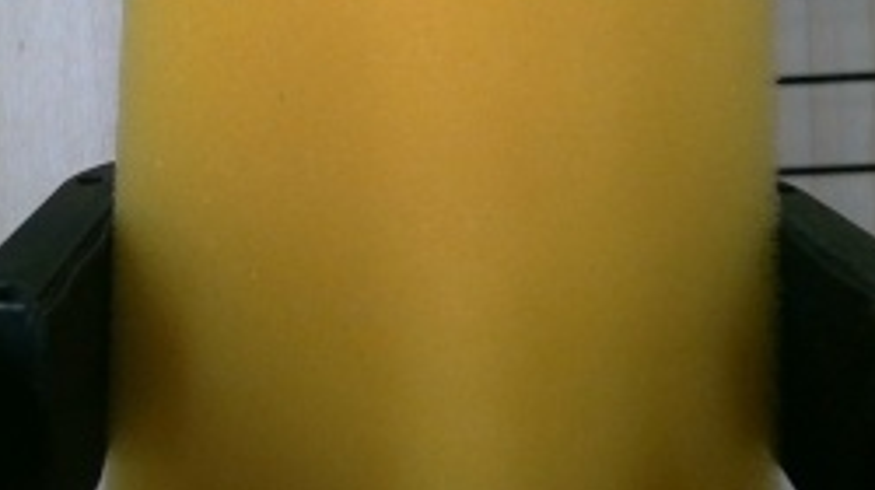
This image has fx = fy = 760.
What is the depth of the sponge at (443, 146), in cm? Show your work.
Real size ≈ 6.9 cm
Edge pixels: (120, 146), (771, 146)
Apparent size = 771 − 120 = 651 px
Depth = focal length × real size / apparent size = 760 × 6.9 / 651 = 8.1 cm
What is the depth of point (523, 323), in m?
0.075
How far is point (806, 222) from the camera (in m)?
0.080
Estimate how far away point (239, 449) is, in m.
0.076
